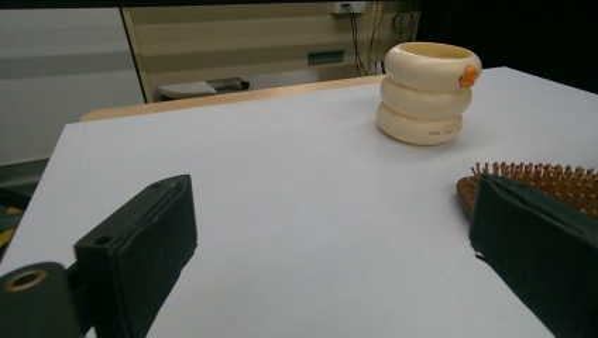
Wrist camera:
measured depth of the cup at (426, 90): 32.1cm
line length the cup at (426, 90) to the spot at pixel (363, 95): 18.5cm
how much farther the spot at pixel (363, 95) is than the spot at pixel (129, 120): 9.8cm
